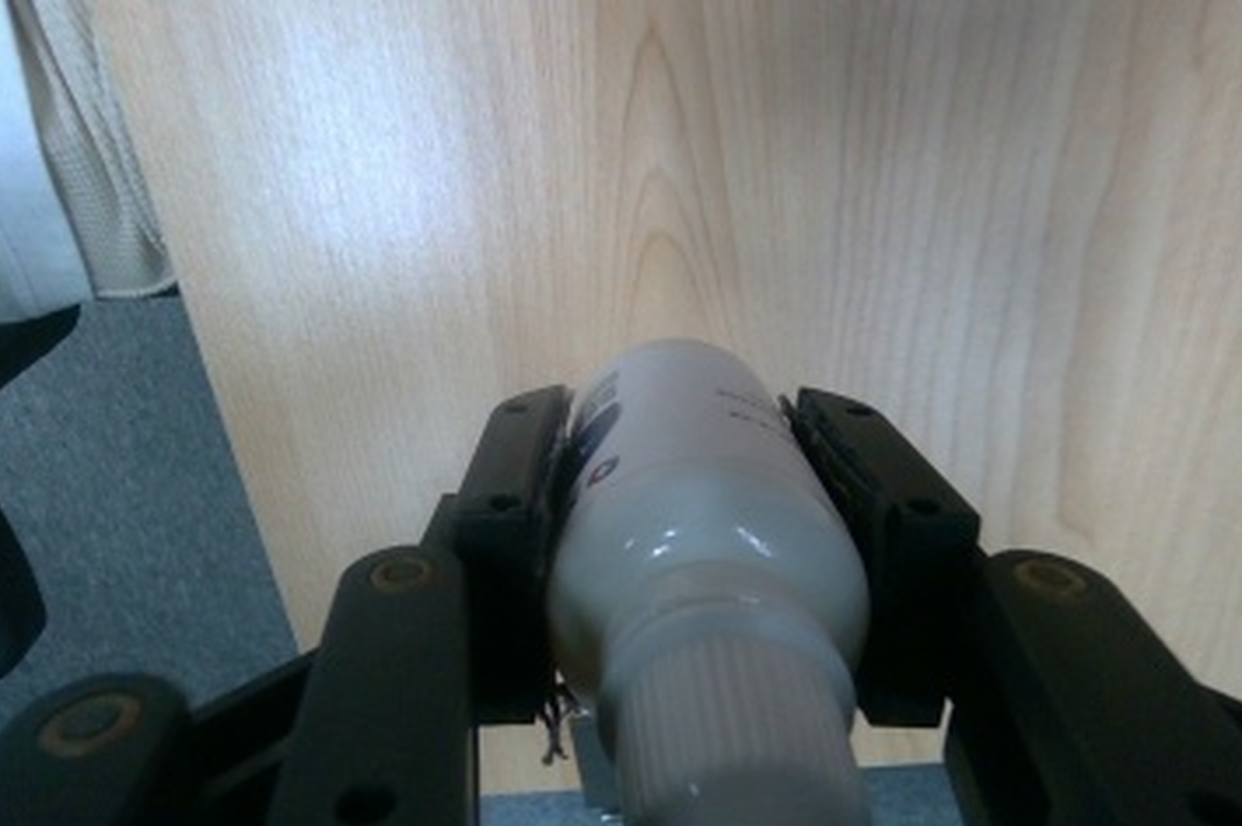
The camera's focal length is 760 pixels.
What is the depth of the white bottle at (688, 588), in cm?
7.2
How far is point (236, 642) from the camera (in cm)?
100.8
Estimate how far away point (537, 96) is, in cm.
17.9
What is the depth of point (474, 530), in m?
0.07
